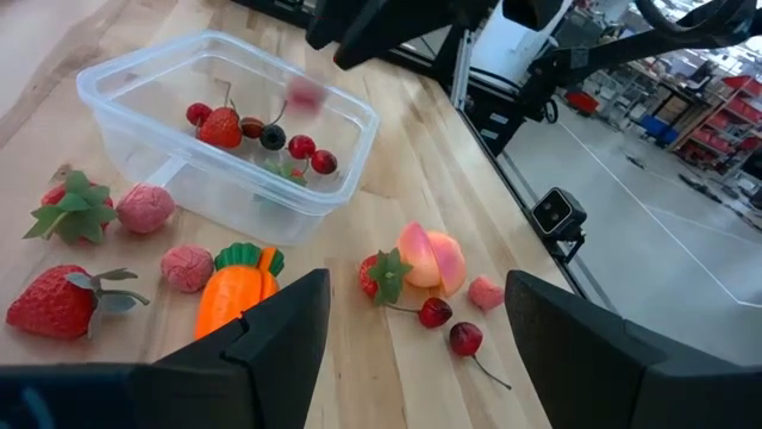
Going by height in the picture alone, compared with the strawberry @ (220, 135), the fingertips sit lower.
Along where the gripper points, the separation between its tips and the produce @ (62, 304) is 0.046 m.
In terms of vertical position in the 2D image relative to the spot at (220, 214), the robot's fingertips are further down.
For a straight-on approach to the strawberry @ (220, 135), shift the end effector 0.144 m left and 0.012 m up.
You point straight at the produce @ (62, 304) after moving 0.150 m left and 0.037 m down.
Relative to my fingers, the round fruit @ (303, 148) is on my left.
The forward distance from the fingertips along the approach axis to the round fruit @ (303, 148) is 0.254 m.
